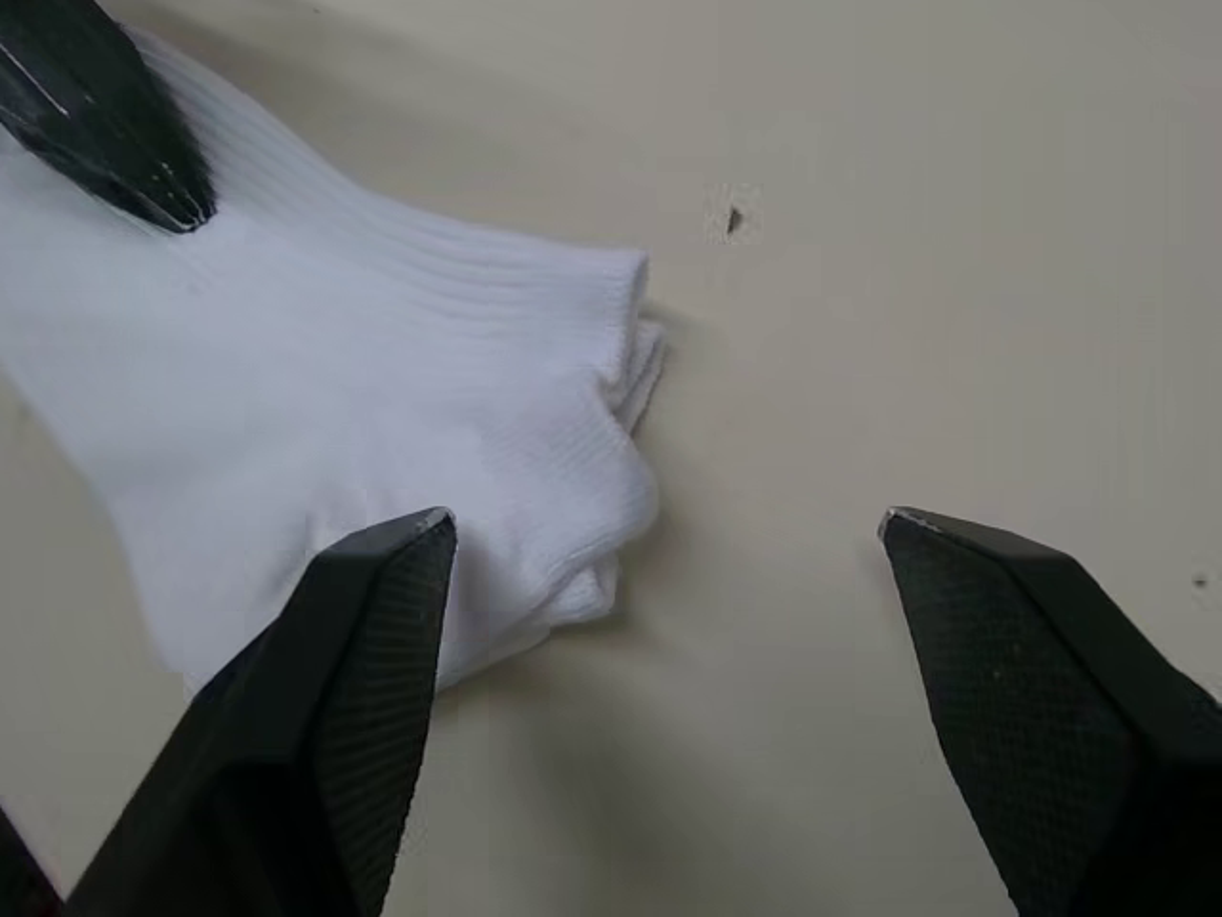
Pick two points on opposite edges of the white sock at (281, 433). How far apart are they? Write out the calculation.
Actual span ≈ 9.3 cm
Edges: (177, 669), (385, 198)
Span in pixels = √((385 − 177)² + (669 − 198)²) = 515 px
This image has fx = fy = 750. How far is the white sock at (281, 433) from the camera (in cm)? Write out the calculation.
Distance = focal length × actual span ÷ span in pixels = 750 × 9.3 ÷ 515 = 13.5 cm
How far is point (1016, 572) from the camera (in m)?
0.07
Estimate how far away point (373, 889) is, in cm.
6.8
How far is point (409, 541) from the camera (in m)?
0.08
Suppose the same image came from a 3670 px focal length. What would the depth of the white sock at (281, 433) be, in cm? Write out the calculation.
Distance = focal length × actual span ÷ span in pixels = 3670 × 9.3 ÷ 515 = 66.3 cm
